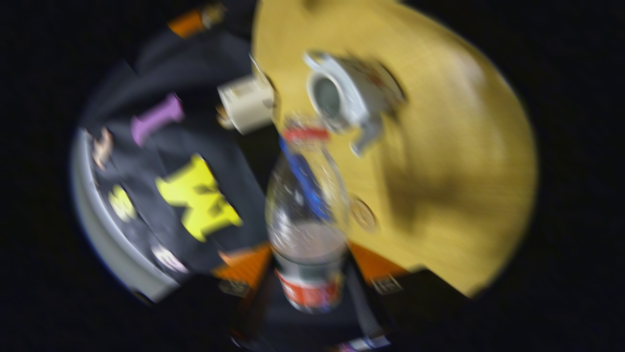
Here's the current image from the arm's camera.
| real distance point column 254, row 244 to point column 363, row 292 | 66.9 cm |
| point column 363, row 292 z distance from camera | 5.8 cm |
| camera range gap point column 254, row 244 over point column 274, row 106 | 18.4 cm |
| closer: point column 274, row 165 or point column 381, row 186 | Point column 381, row 186 |
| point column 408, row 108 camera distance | 10.8 cm |
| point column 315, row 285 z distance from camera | 9.1 cm |
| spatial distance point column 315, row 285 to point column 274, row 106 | 49.2 cm |
